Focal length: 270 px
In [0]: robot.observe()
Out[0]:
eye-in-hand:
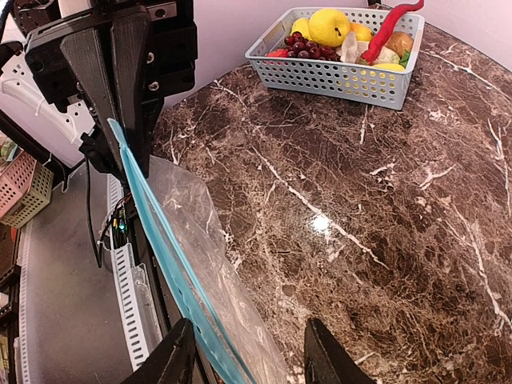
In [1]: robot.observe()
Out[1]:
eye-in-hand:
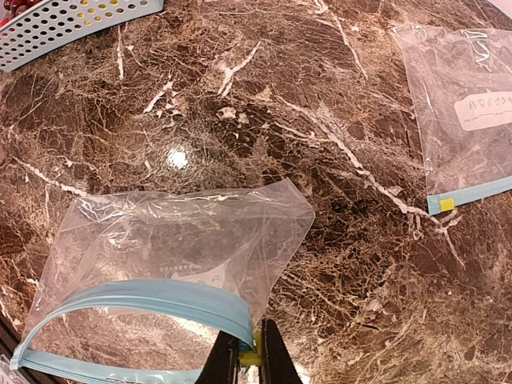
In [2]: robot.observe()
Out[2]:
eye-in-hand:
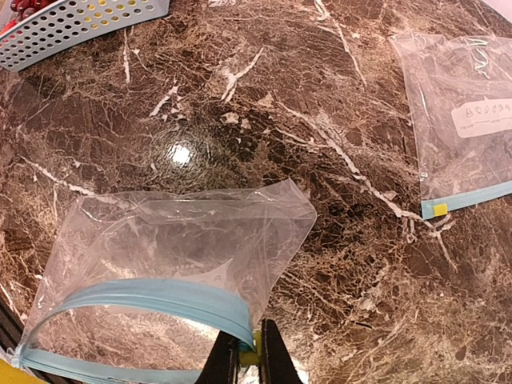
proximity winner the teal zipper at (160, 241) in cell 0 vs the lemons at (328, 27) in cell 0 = teal zipper
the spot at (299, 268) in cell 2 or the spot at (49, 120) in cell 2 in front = spot at (299, 268) in cell 2
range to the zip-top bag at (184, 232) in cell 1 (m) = 0.21
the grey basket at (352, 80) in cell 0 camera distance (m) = 0.38
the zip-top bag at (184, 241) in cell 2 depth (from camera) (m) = 0.23
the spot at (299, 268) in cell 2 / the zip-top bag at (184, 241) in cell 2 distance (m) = 0.10
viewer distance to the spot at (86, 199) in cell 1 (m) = 0.23
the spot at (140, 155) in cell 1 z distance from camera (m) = 0.23
